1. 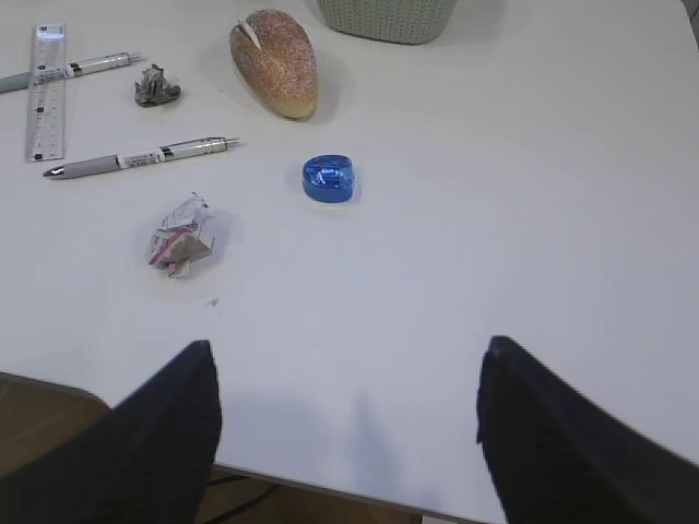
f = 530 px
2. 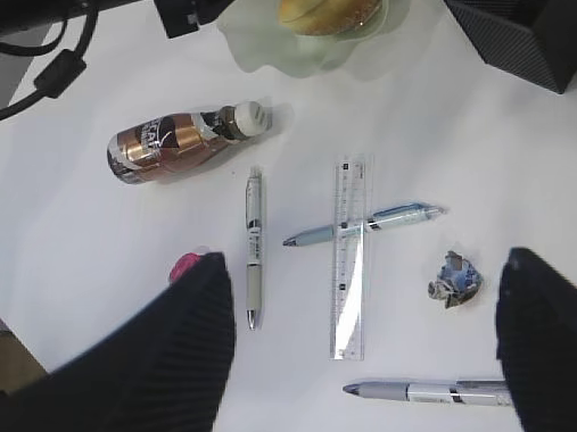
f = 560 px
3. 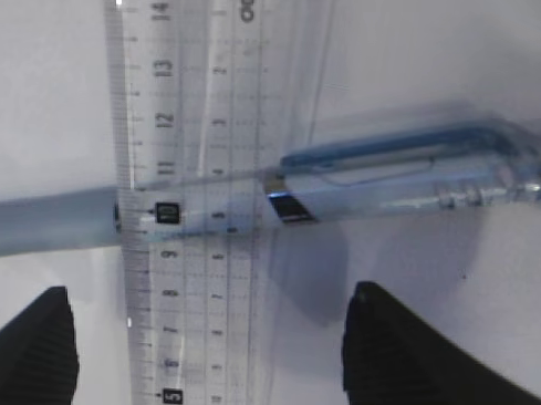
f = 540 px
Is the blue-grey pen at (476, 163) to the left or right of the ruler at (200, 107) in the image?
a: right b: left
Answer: a: right
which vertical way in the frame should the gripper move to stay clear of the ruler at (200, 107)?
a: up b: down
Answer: b: down
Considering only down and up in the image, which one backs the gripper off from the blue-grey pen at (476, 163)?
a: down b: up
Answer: a: down
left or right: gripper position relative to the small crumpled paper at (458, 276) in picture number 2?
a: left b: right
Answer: a: left
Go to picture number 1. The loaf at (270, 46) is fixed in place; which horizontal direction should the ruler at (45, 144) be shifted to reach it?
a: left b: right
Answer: b: right
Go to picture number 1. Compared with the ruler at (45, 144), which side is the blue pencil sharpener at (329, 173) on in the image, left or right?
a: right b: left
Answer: a: right
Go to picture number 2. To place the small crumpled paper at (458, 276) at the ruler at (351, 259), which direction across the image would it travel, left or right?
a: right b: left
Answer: b: left
